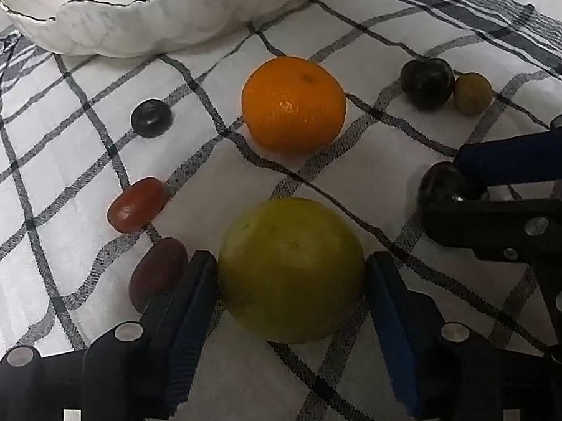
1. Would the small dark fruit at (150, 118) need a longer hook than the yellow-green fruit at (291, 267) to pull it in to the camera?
yes
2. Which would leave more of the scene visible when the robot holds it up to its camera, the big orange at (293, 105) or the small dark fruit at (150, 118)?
the small dark fruit
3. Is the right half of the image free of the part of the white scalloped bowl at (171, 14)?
yes
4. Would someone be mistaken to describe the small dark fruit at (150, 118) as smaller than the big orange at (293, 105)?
no
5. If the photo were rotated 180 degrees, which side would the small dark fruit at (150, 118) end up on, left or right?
right
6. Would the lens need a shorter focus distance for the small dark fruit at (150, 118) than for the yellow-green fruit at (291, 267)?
no
